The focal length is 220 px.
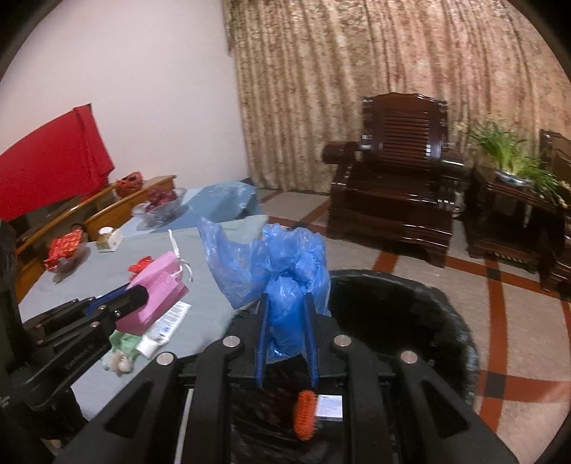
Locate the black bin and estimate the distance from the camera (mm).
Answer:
[421, 314], 274 mm

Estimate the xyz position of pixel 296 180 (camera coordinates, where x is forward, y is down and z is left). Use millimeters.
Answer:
(2434, -721, -117)

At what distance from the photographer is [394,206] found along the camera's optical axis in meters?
1.100

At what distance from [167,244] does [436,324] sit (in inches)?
26.94

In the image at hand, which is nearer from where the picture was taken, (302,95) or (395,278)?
(395,278)

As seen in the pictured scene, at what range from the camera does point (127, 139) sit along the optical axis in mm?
1423

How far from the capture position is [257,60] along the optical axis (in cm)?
187.1

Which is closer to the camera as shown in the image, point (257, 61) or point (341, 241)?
point (341, 241)

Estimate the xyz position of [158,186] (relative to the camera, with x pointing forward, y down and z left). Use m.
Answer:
(1.458, -0.441, 0.983)

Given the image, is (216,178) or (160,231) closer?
(160,231)

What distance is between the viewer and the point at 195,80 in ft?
5.791

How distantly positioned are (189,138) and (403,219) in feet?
6.950

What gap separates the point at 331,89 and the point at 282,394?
89.14 inches

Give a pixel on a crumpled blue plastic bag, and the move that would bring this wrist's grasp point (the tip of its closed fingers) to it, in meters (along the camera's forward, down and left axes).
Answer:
(281, 271), offset (-0.004, -0.020, 0.003)

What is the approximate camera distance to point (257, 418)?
0.219 m

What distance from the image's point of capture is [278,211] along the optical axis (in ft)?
6.692

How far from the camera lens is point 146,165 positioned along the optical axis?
1662 mm

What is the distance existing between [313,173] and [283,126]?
0.629 m

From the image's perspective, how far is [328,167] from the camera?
2.159m
